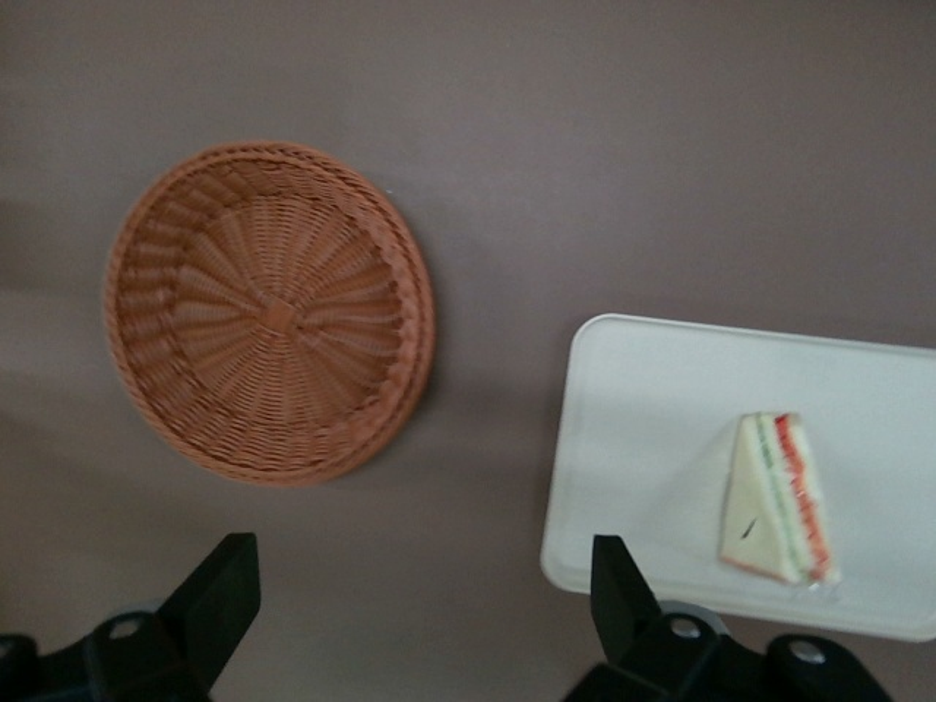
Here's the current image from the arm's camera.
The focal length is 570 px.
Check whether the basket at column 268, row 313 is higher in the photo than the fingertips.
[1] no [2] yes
2
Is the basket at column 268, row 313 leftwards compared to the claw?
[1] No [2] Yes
2
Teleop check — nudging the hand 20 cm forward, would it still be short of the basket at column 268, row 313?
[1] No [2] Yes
2
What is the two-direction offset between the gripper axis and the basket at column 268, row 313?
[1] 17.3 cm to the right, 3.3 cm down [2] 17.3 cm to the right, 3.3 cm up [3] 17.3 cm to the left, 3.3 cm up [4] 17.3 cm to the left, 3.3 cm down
3
